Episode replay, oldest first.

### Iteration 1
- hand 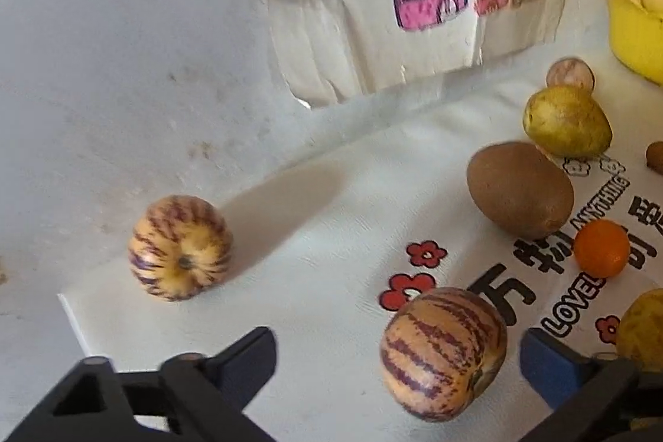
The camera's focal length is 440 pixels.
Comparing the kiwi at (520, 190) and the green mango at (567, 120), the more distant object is the green mango.

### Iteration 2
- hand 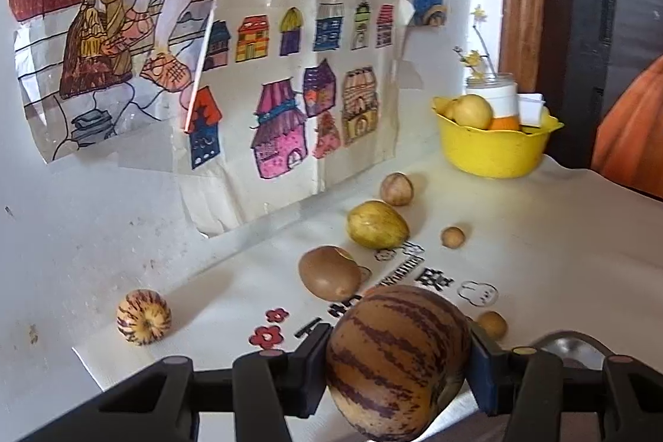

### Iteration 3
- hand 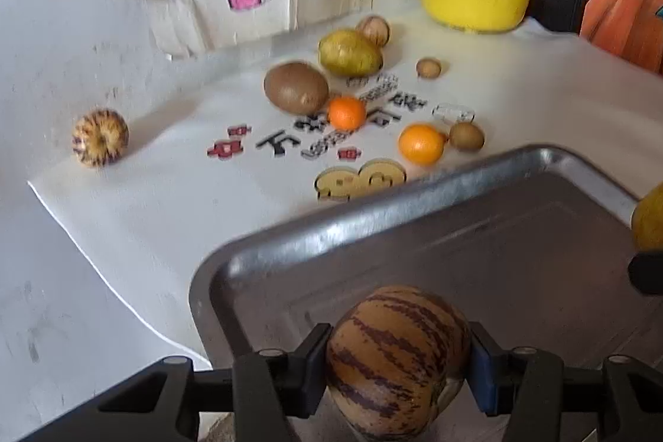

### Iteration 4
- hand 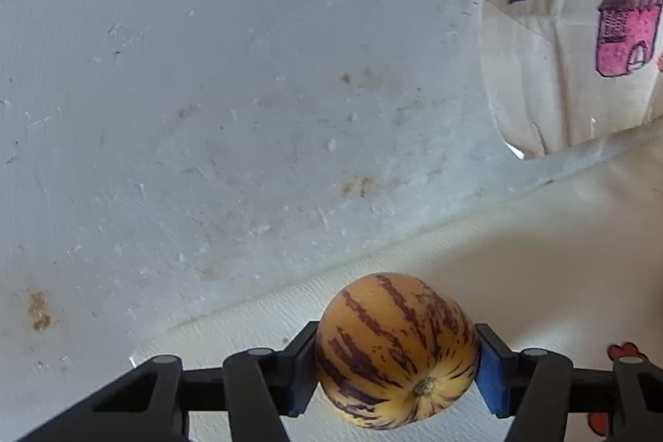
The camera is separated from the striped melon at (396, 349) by 111 mm.
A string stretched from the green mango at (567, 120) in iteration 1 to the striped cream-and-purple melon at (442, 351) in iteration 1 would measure 215 mm.
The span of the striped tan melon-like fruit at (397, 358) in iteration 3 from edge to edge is 47 mm.
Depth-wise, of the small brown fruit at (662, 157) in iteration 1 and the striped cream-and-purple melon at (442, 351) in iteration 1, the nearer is the striped cream-and-purple melon.
